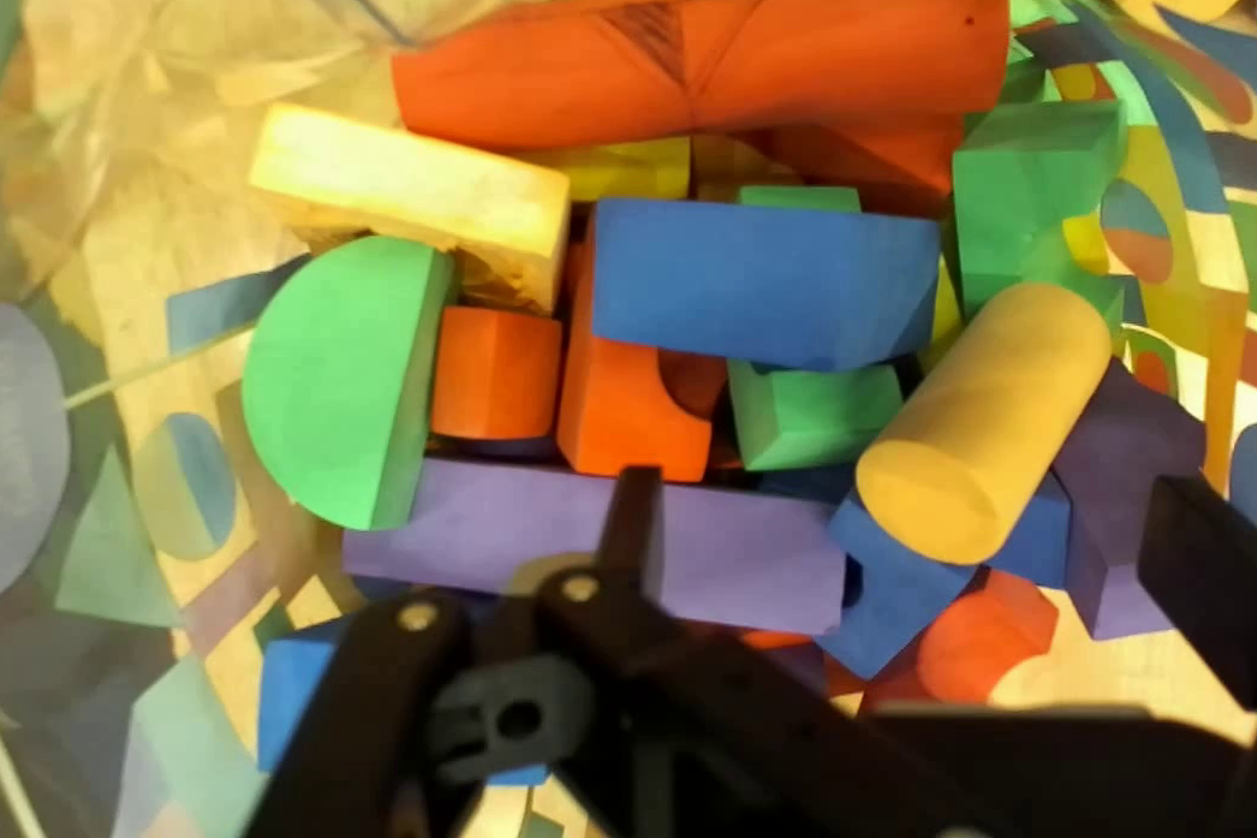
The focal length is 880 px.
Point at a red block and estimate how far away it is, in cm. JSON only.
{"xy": [707, 64], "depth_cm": 21.8}
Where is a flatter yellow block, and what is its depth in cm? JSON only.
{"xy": [630, 171], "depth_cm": 26.0}
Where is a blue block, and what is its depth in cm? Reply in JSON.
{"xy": [763, 281], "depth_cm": 21.8}
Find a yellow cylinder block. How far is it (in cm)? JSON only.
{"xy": [992, 419], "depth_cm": 21.3}
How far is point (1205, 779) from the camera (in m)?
0.085
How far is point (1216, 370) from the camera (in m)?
0.248
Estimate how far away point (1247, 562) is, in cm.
12.7
